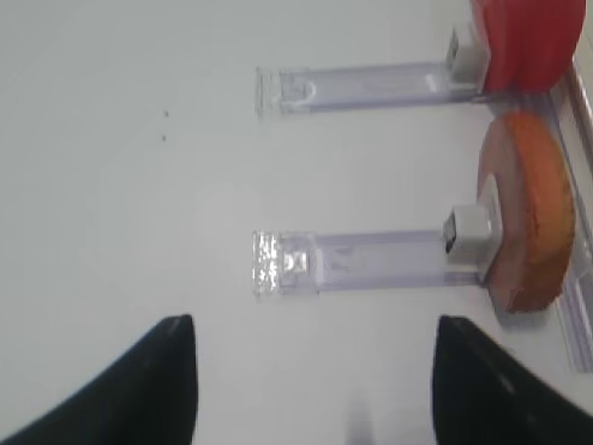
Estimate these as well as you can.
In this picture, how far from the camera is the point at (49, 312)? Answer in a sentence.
I'd say 34.0 cm.

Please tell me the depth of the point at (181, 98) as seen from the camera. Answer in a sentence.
It's roughly 40.1 cm from the lens.

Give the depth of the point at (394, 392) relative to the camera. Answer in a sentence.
Its depth is about 30.1 cm.

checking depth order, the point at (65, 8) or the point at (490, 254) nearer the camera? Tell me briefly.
The point at (490, 254), I think.

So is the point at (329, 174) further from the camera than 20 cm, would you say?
Yes

